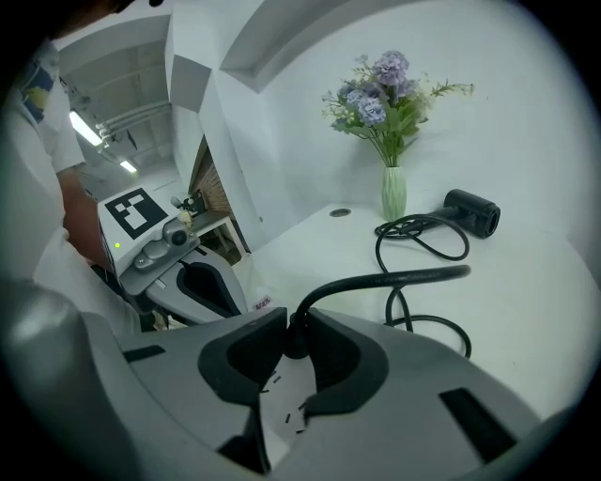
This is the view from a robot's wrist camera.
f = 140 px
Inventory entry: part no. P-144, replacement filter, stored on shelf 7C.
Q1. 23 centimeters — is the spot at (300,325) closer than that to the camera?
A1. Yes

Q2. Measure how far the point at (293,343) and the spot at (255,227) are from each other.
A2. 70 centimeters

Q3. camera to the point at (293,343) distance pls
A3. 10 centimeters

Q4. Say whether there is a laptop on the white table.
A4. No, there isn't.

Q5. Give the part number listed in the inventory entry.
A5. P-144

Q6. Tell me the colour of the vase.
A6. The vase is pale green.

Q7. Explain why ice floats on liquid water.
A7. Ice floats because water expands as it freezes, making ice less dense than liquid water.

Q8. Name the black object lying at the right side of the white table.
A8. It looks like a hair dryer with a black cord.

